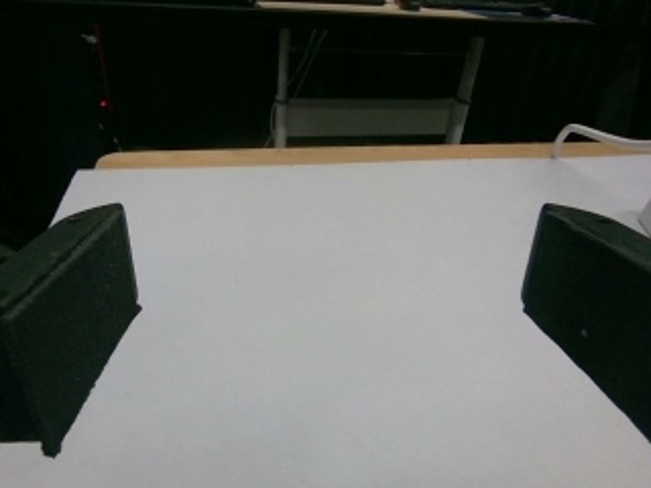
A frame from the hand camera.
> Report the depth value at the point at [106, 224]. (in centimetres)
8.2 centimetres.
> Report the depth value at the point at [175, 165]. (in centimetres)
48.1 centimetres.
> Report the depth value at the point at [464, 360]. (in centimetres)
24.3 centimetres.
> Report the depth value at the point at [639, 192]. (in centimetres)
47.5 centimetres.
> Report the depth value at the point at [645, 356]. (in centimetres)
7.2 centimetres.
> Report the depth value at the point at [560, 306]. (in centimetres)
8.9 centimetres.
